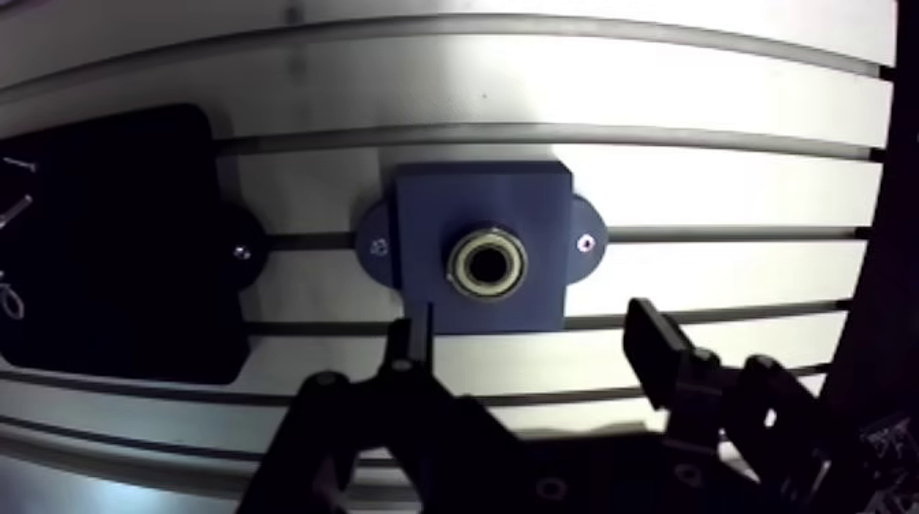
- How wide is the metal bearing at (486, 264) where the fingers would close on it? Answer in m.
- 0.034m
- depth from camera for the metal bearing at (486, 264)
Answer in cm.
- 22.7cm
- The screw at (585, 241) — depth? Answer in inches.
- 9.6in
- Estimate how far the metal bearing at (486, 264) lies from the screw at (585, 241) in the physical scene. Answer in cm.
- 5.3cm
